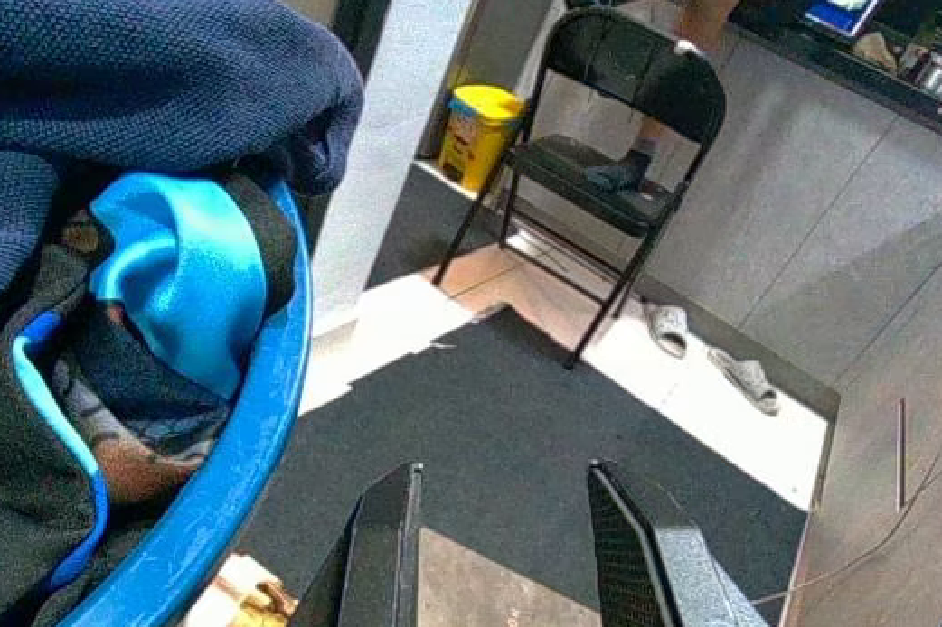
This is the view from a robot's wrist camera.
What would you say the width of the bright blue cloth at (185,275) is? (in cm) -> ~5 cm
